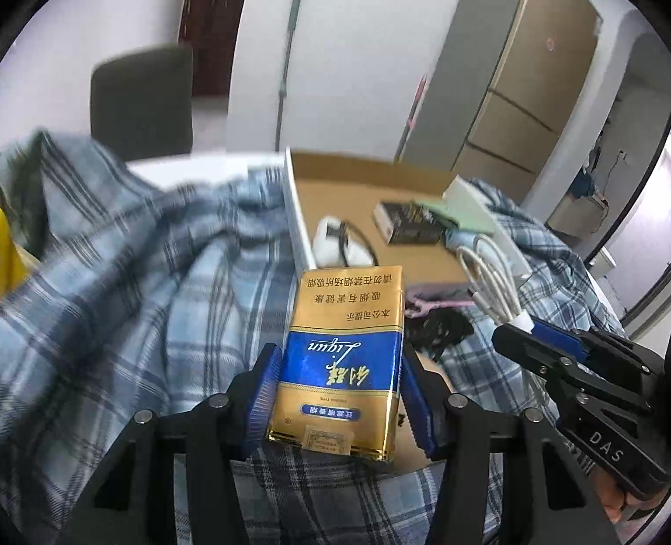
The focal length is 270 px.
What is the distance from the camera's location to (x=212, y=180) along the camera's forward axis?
282 millimetres

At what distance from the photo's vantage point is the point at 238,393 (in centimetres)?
8.2

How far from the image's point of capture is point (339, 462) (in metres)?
0.12

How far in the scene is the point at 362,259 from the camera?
0.699ft

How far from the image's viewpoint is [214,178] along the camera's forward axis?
0.939 feet

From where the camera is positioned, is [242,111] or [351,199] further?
[242,111]

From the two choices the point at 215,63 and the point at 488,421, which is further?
the point at 215,63

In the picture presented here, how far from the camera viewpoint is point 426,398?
0.08 metres

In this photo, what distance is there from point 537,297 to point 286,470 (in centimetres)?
34.1

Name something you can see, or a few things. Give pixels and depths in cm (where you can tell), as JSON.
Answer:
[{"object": "cardboard tray", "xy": [382, 177], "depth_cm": 32.0}, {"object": "plaid shirt", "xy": [133, 264]}]

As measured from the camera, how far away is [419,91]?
0.85 metres

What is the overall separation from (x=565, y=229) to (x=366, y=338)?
224.4 centimetres

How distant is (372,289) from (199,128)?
2.92 meters

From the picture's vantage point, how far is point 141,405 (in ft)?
0.32

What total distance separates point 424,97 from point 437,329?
140.5 centimetres

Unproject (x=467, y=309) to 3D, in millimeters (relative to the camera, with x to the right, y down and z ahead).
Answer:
(126, 35, 234)

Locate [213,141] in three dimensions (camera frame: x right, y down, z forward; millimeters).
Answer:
(-1101, -1196, 2055)

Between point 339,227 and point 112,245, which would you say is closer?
point 112,245
